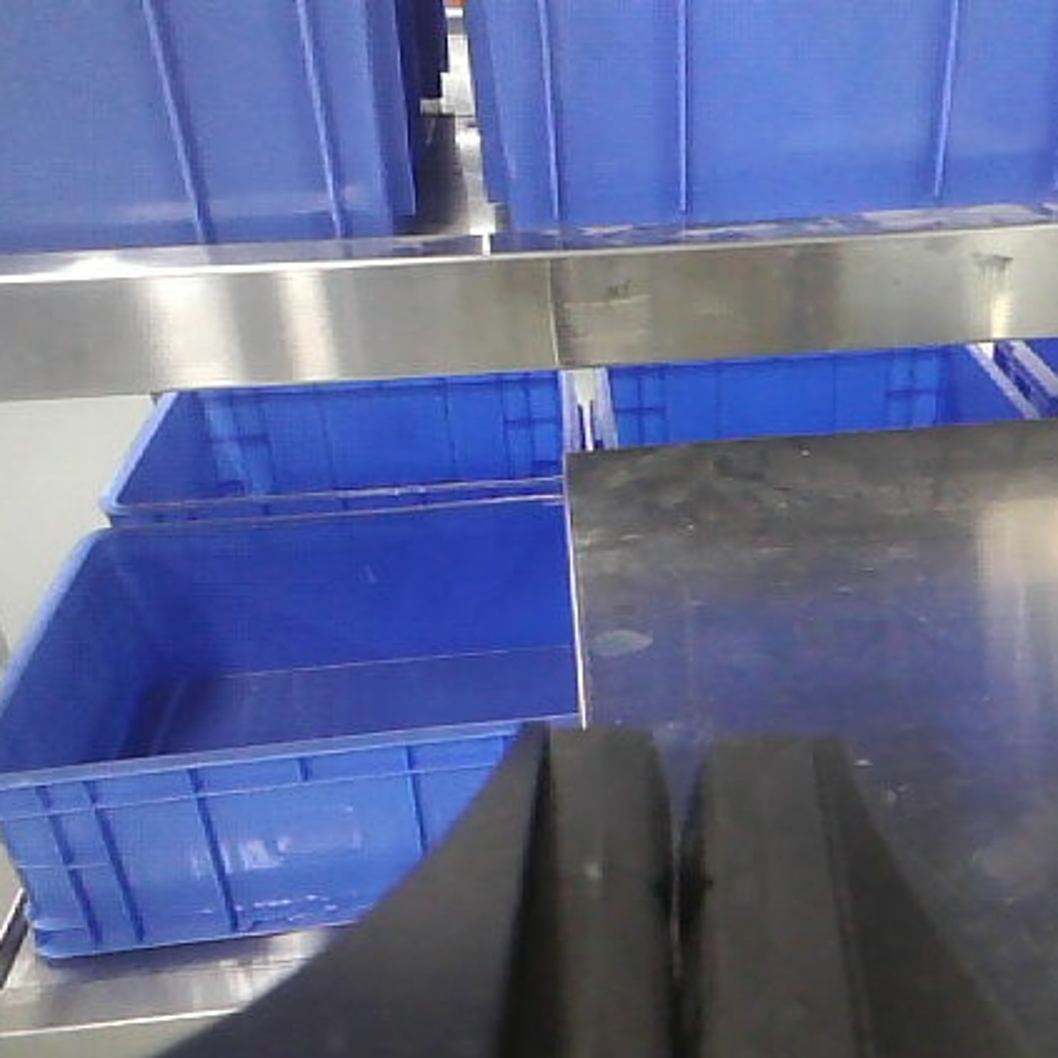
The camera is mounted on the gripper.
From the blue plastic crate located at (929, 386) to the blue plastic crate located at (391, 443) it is 620 millimeters.
